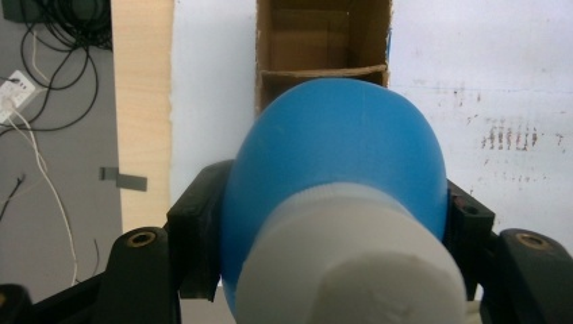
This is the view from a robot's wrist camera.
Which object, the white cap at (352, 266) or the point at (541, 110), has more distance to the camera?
the point at (541, 110)
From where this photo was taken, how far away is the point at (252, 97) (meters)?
0.395 m
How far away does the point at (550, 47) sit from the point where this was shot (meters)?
0.365 m
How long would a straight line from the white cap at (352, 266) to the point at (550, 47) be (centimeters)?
47.9 cm
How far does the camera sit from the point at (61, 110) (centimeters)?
121.9 cm
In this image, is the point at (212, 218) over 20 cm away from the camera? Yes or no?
no
